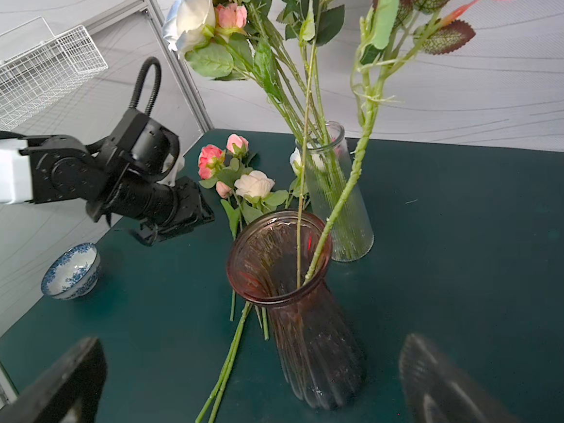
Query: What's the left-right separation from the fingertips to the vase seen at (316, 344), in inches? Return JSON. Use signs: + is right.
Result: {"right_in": 2.7}
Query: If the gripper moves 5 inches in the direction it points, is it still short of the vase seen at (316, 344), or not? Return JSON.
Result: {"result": true}
